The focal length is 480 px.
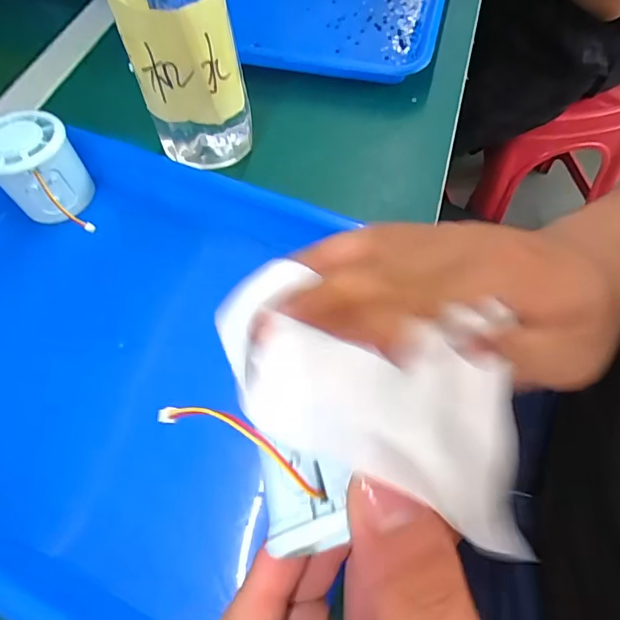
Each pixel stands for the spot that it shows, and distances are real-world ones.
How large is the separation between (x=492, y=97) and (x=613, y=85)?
0.834 ft

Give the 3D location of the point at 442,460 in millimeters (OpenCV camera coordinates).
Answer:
(37, 42, 136)

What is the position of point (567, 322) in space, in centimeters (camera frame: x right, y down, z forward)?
(9.4, 0.4, 17.0)

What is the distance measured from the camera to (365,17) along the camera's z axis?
17.25 inches

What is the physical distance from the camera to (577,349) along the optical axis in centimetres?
17.1

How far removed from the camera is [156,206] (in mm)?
345

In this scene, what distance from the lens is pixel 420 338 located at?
14.6 centimetres

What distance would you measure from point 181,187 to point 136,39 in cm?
9.7

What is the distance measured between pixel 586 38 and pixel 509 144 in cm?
21.5

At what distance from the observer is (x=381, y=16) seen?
0.436 m

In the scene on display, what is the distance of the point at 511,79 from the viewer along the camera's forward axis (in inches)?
25.26

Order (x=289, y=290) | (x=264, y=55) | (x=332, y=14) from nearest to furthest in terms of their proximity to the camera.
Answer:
(x=289, y=290) < (x=264, y=55) < (x=332, y=14)

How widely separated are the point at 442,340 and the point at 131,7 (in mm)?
245

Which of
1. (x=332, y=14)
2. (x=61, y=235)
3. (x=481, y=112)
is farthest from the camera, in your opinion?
(x=481, y=112)

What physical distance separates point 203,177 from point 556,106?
26.42 inches

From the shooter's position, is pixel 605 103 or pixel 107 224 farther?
pixel 605 103

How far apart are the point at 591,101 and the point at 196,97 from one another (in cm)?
73.9

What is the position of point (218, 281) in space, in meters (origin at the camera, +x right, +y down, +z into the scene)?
(-0.063, -0.021, 0.331)

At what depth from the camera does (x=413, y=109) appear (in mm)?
386

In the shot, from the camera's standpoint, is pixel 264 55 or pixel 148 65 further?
pixel 264 55

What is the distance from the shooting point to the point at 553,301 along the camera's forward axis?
169 millimetres

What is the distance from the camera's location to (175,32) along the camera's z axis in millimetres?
262

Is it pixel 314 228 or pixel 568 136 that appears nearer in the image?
pixel 314 228
